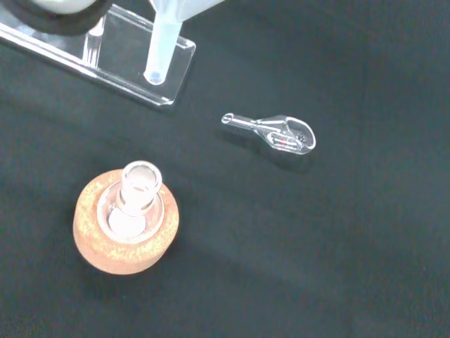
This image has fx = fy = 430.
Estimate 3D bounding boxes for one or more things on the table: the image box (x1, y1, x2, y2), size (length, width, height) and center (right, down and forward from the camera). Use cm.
1. clear glass weighing funnel: [221, 113, 316, 155]; [10.6, 3.2, 2.1]; [4.9, -4.1, 45.9] cm

